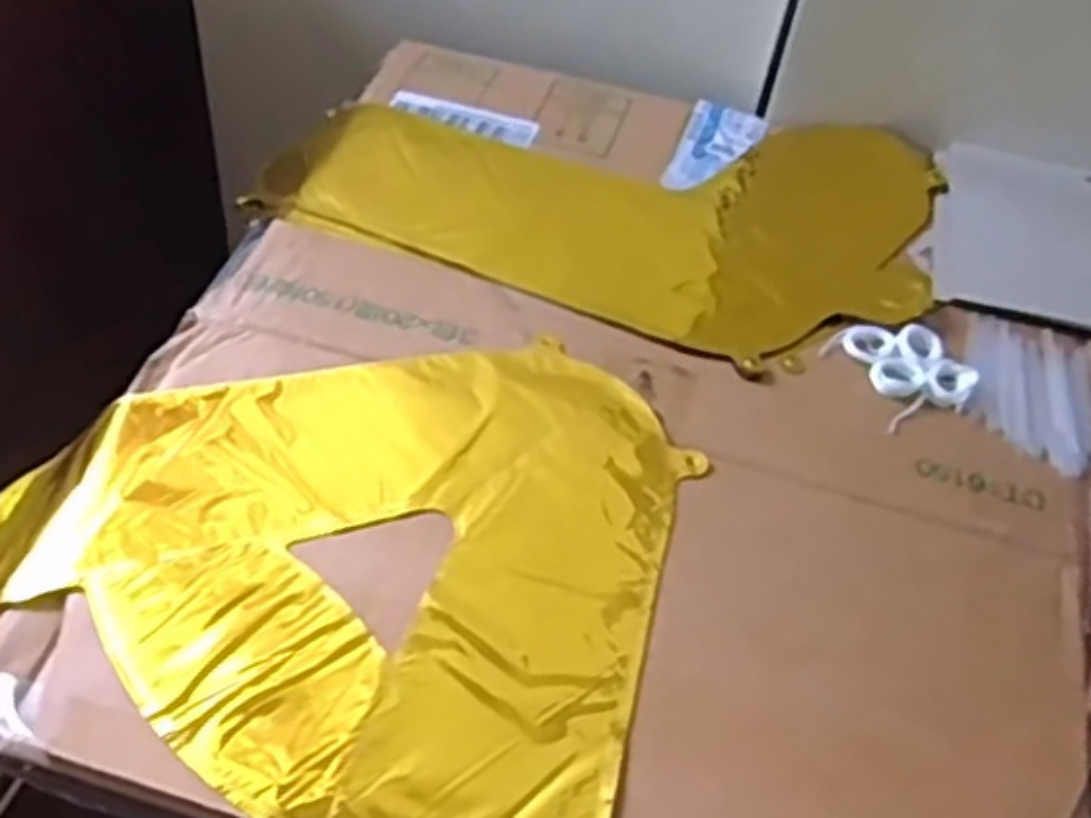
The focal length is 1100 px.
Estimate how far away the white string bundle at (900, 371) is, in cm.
59.0
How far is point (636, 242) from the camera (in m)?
0.677
